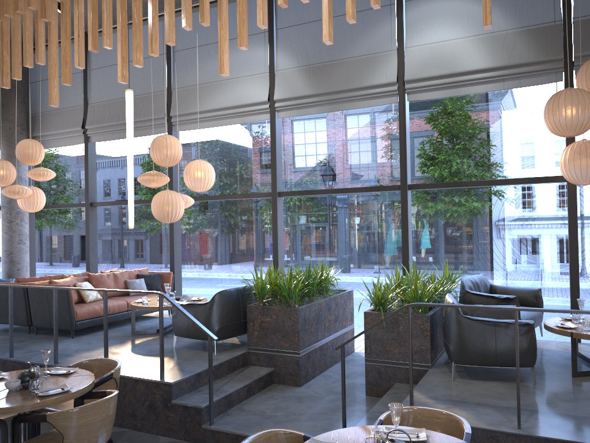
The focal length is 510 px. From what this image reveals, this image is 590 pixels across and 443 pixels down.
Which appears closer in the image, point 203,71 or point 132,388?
point 132,388

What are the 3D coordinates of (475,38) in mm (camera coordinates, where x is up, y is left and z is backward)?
(2414, -2376, -6744)

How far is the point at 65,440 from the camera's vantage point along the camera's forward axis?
3606 millimetres

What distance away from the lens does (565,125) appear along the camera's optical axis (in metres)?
4.92

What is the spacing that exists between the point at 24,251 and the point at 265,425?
7774 millimetres

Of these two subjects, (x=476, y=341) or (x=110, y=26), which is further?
(x=110, y=26)

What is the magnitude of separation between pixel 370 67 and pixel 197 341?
4.52 metres

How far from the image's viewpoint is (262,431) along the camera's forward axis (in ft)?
10.2

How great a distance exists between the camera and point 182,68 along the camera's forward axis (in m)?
8.91

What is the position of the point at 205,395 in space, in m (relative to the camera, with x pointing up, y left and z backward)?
(-1.72, 0.88, -5.03)

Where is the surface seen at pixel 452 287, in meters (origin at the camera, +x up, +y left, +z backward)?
(-0.84, -2.02, -6.54)

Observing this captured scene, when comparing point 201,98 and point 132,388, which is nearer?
point 132,388

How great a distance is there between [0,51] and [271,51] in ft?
12.5

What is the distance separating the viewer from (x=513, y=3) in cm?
655

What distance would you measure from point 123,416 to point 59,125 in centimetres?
703

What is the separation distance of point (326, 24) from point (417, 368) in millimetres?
3491

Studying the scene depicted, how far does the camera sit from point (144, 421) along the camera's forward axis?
5055 mm

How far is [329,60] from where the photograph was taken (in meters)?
7.67

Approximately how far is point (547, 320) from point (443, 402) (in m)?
1.92

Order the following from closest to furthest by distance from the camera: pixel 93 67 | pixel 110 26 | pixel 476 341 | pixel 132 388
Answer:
1. pixel 476 341
2. pixel 132 388
3. pixel 110 26
4. pixel 93 67

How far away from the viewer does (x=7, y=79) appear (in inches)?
266

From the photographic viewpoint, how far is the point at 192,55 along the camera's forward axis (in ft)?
28.9

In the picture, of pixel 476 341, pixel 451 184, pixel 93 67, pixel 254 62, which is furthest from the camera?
pixel 93 67
